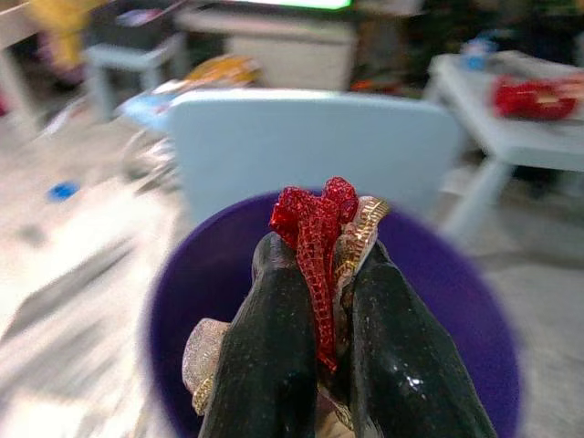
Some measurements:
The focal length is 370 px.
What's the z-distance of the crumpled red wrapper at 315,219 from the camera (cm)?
Around 7.7 centimetres.

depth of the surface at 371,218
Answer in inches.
Around 3.0 inches.

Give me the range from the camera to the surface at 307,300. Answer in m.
Around 0.065 metres.

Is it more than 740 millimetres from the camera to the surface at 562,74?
Yes.

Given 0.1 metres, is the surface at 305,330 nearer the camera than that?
Yes.

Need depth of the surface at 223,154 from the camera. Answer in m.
Around 0.411 metres.

